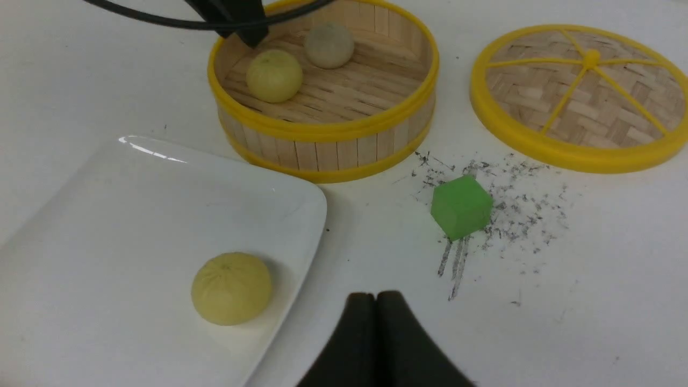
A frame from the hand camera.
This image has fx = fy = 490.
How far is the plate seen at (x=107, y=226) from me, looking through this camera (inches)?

16.5 in

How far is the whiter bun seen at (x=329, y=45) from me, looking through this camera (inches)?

19.7 in

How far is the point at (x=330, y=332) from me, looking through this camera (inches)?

13.9 in

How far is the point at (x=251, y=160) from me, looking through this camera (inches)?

18.0 in

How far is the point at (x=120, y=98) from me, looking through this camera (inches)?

21.3 in

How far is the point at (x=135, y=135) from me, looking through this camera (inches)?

18.8 in

